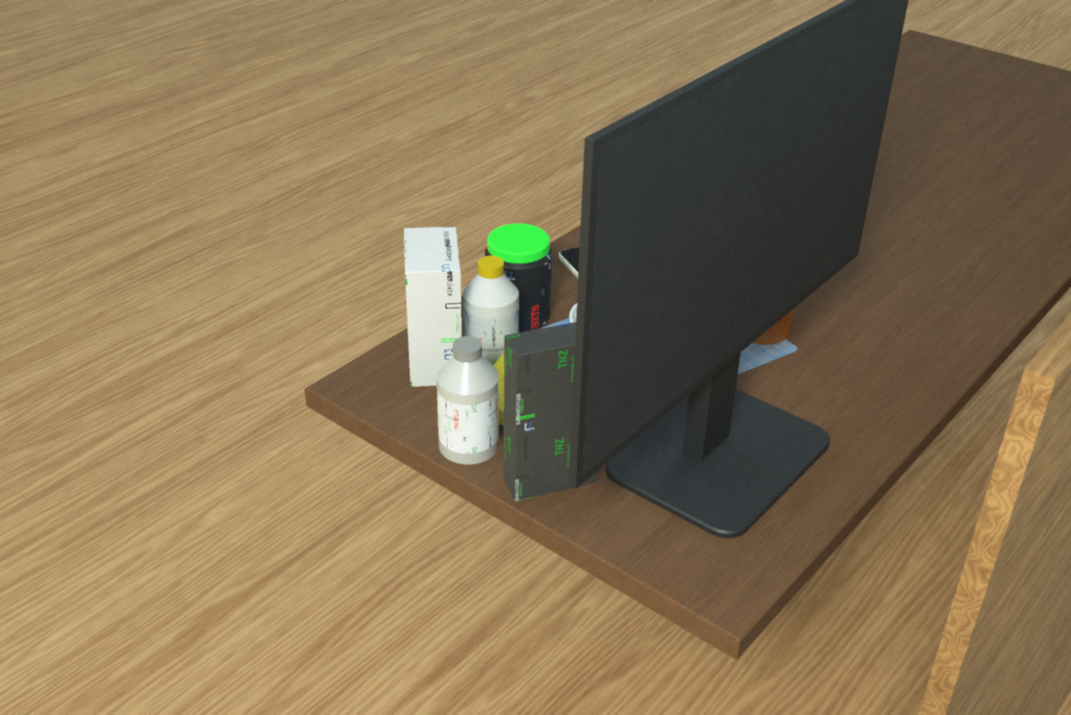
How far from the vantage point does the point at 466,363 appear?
4.103 feet

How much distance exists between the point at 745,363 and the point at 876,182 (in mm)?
563

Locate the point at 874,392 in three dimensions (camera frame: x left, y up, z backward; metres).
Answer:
(-0.398, -0.041, -1.425)

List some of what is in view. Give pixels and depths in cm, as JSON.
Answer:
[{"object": "bottle", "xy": [468, 404], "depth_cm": 125.7}, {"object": "monitor", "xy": [721, 261], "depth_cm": 112.4}]

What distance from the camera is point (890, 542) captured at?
2269 millimetres

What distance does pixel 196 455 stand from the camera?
2.435 metres

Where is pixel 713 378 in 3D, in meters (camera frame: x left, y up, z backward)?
(-0.181, -0.021, -1.238)

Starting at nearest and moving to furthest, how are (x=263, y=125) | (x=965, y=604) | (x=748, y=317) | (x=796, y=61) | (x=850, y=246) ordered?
(x=965, y=604) < (x=796, y=61) < (x=748, y=317) < (x=850, y=246) < (x=263, y=125)

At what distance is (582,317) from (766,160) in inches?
10.83

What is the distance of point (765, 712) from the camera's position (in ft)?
6.366

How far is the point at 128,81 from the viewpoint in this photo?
3.980m

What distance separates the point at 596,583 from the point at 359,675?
1.480ft

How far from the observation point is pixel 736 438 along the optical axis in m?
1.332

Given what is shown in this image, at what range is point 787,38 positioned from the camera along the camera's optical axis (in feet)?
3.469

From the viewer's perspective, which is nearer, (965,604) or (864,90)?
(965,604)

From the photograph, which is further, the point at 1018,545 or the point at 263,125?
the point at 263,125

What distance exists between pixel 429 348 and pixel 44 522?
1.229 meters

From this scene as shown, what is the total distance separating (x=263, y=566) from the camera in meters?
2.185
